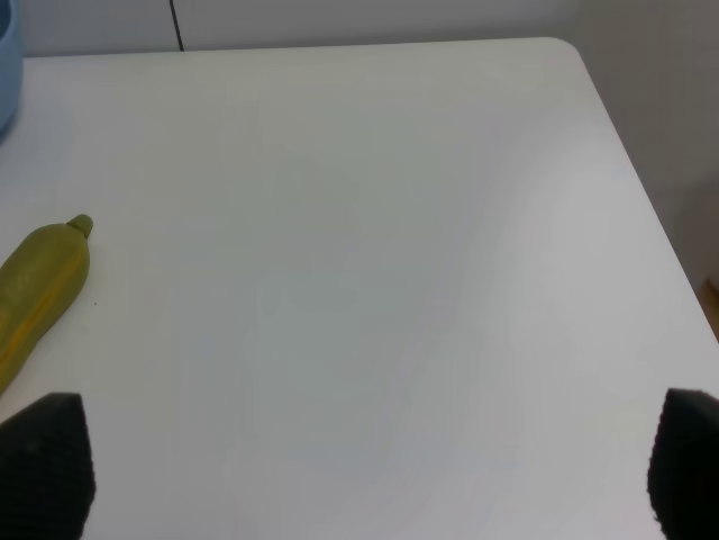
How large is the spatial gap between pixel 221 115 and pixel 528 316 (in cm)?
33.2

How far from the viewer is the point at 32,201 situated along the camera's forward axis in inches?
21.61

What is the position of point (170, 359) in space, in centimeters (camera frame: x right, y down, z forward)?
(-12.7, 5.9, 45.6)

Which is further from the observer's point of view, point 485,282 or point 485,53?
point 485,53

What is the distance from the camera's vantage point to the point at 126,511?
0.39 m

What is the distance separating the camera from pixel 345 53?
0.69 metres

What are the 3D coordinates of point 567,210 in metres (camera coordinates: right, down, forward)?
(0.165, -0.048, 0.552)

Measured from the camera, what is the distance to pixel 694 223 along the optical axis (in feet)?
3.69

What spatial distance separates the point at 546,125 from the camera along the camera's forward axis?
2.046 ft

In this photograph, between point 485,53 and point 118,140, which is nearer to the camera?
point 118,140

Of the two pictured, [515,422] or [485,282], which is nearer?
[515,422]

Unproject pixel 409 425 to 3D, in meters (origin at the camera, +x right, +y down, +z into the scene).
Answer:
(0.030, 0.096, 0.427)

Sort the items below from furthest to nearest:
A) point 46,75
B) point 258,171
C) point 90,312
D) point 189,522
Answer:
1. point 46,75
2. point 258,171
3. point 90,312
4. point 189,522

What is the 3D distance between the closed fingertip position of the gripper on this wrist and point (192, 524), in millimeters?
304

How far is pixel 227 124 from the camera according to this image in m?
0.62

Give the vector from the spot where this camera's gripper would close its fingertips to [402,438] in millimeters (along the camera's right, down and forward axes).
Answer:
(23, 73, 301)

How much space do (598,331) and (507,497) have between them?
143 mm

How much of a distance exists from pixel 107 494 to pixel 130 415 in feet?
0.17

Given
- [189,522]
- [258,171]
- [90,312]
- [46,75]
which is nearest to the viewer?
[189,522]

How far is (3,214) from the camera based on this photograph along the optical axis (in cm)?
53.9

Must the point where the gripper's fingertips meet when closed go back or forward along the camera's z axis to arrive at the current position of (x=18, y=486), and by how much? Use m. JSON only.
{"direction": "back", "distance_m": 0.026}

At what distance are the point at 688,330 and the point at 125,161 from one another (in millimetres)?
458

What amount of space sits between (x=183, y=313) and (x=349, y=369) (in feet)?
0.41

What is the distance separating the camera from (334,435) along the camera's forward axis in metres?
0.42

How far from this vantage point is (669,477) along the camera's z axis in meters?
0.12

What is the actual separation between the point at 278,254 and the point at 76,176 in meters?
0.19

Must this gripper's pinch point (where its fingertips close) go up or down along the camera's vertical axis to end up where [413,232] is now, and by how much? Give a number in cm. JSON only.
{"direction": "up", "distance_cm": 6.0}
